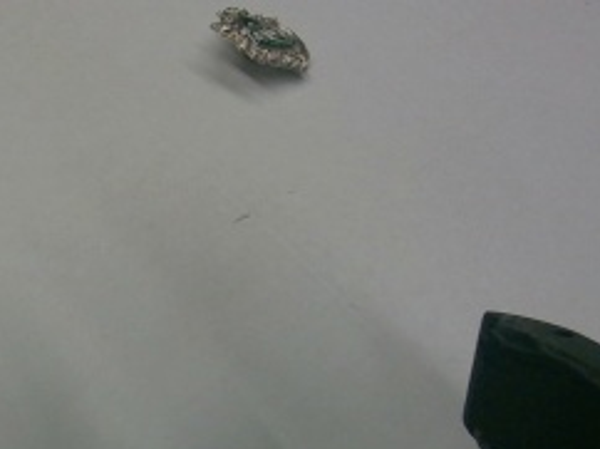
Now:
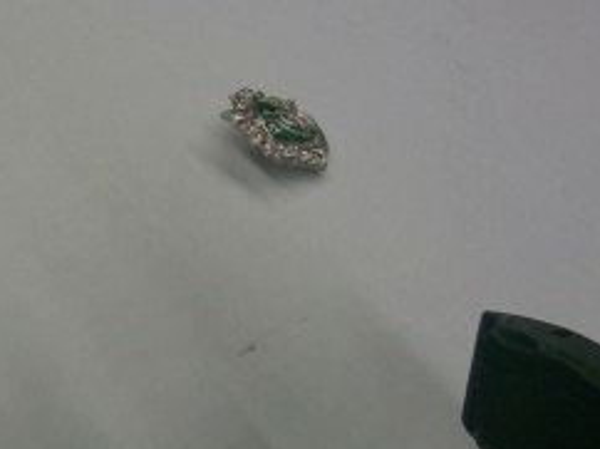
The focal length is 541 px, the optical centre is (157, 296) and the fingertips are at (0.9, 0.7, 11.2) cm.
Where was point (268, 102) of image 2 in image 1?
[253, 18]
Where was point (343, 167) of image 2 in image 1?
[323, 71]
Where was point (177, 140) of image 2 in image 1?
[172, 56]
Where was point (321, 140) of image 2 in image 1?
[301, 48]
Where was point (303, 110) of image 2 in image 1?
[285, 25]
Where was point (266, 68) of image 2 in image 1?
out of view
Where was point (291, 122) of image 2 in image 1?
[273, 33]
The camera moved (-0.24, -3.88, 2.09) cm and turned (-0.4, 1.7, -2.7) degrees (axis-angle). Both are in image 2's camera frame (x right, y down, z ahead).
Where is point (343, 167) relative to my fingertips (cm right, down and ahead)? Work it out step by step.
In image 1: (323, 71)
Lens distortion: small
Without the rotation = (323, 71) rotated by (0.4, -1.7, 2.7) degrees = (316, 76)
Parallax in y = 76 - 167 = -91 px
Pixels from centre = 76 - 296 = -220 px
Depth = (focal length · move down - pixels from centre · move ahead) / parallax = (541 · (-3.88) - (-220) · 2.09) / (-91) = (-2099.08 - (-459.8)) / (-91) = -1639.28 / (-91) = 18.0 cm
Right of the camera = (x - centre x) · depth / focal length = (343 - 157) · 18.0 / 541 = 6.2 cm
Down from the camera = (y - centre y) · depth / focal length = (167 - 296) · 18.0 / 541 = -4.3 cm
From the fingertips = (right, down, depth) - fingertips = (6.2, -4.3, 18.0) - (0.9, 0.7, 11.2) = (5.3, -5.0, 6.8) cm
Between the fingers? no
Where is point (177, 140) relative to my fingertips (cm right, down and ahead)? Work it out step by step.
In image 1: (172, 56)
Lens distortion: small
Without the rotation = (172, 56) rotated by (0.4, -1.7, 2.7) degrees = (167, 52)
Parallax in y = 52 - 140 = -88 px
Pixels from centre = 52 - 296 = -244 px
Depth = (focal length · move down - pixels from centre · move ahead) / parallax = (541 · (-3.88) - (-244) · 2.09) / (-88) = (-2099.08 - (-509.96)) / (-88) = -1589.12 / (-88) = 18.1 cm
Right of the camera = (x - centre x) · depth / focal length = (177 - 157) · 18.1 / 541 = 0.7 cm
Down from the camera = (y - centre y) · depth / focal length = (140 - 296) · 18.1 / 541 = -5.2 cm
From the fingertips = (right, down, depth) - fingertips = (0.7, -5.2, 18.1) - (0.9, 0.7, 11.2) = (-0.2, -5.9, 6.9) cm
Between the fingers? no
